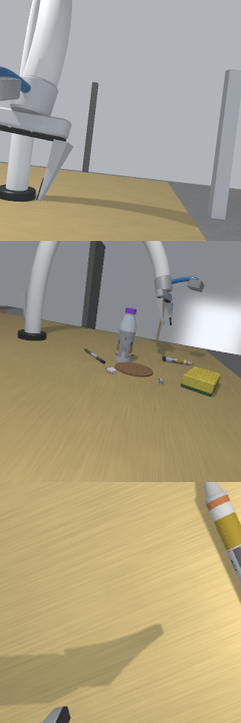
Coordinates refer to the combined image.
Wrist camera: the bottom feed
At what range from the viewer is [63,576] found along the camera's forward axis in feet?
0.79

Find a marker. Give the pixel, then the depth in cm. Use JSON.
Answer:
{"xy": [236, 544], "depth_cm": 20.1}

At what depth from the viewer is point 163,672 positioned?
23.9 cm

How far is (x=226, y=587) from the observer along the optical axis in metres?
0.22

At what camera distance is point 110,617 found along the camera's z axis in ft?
0.79
